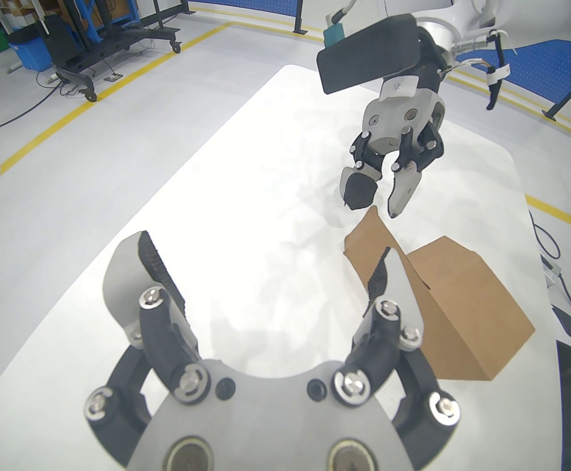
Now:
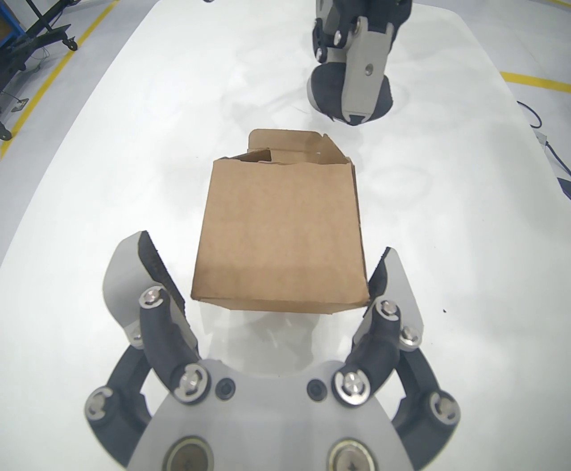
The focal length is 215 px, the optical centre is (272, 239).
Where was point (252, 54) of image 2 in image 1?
[346, 136]
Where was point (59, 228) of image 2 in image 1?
[185, 208]
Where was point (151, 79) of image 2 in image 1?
[271, 127]
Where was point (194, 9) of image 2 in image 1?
[309, 83]
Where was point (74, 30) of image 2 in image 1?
[182, 36]
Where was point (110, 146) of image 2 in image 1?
[233, 165]
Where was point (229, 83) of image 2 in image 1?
[326, 152]
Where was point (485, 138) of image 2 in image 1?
[498, 255]
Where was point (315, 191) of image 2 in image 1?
hidden
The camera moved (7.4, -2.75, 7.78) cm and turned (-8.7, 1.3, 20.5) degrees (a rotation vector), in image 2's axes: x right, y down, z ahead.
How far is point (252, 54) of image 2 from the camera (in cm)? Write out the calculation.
In image 1: (346, 136)
Lens distortion: too large to triangulate
Depth ≈ 29.4 cm
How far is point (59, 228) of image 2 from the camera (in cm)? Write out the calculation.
In image 1: (185, 208)
Lens distortion: too large to triangulate
Depth ≈ 20.1 cm
